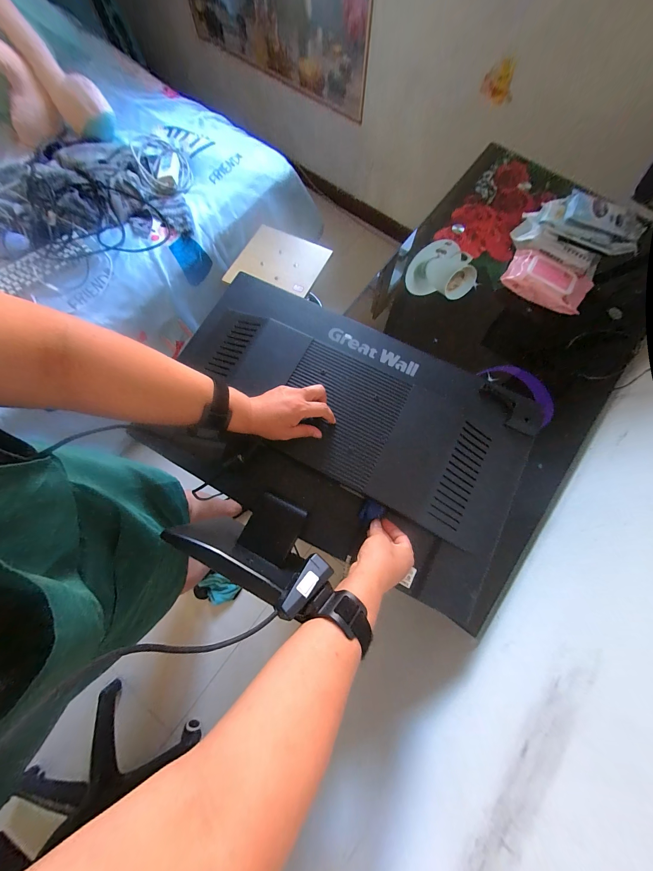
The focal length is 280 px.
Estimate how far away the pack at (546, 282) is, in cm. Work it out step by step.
Edge pixels: (510, 262), (583, 300)
Actual size ≈ 16.6 cm
Size in pixels = √((583 - 510)² + (300 - 262)²) = 82 px
Distance = focal length × actual size / size in pixels = 280 × 16.6 / 82 = 56.7 cm
